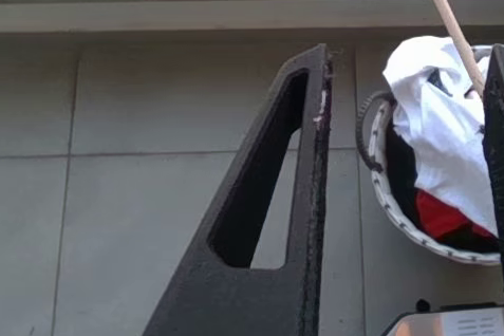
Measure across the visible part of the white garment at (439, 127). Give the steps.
Physical span ≈ 28.2 cm
Edge pixels: (423, 37), (455, 207)
Apparent span = √((455 − 423)² + (207 − 37)²) = 173 px
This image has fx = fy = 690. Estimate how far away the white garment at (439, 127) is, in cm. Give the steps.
Distance from the camera = focal length × physical span ÷ apparent span = 690 × 28.2 ÷ 173 = 112.5 cm
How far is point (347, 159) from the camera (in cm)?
146.2
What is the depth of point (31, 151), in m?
1.461
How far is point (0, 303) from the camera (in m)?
1.381
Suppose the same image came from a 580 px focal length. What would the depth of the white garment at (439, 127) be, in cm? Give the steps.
Distance from the camera = focal length × physical span ÷ apparent span = 580 × 28.2 ÷ 173 = 94.5 cm
